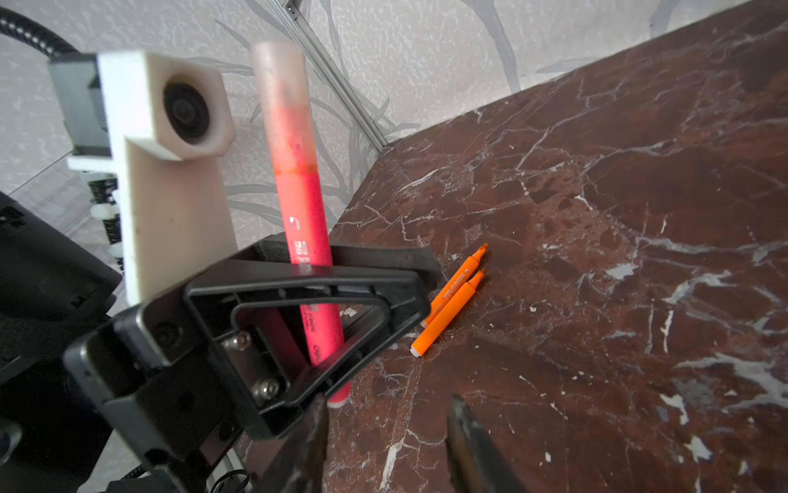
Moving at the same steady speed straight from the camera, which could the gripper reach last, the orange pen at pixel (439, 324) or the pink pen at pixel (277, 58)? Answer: the orange pen
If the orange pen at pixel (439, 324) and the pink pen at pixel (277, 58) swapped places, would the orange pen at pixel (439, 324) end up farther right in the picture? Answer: no
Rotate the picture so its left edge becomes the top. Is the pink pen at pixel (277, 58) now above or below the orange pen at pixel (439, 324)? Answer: above
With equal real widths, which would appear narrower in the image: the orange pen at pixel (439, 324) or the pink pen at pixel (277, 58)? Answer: the orange pen
